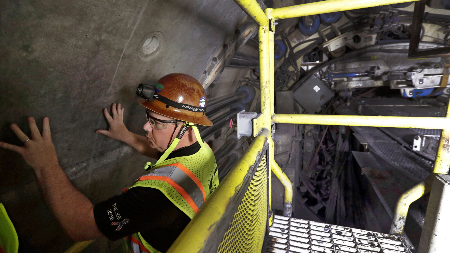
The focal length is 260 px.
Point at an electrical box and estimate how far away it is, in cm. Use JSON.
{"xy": [312, 94], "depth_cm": 326.2}
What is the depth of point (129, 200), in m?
0.777
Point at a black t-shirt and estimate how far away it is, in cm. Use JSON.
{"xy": [144, 213], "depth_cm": 76.8}
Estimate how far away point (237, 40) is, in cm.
162.7
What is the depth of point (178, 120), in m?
1.045
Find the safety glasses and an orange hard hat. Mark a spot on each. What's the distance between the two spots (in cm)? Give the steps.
Safety glasses: at (158, 121), depth ≈ 105.4 cm
Orange hard hat: at (176, 98), depth ≈ 102.5 cm
Difference across the image ≈ 12.3 cm
Depth difference = 105.4 - 102.5 = 2.9 cm
Straight-line distance = √(difference across the image² + depth difference²) = √(12.3² + 2.9²) = 12.6 cm
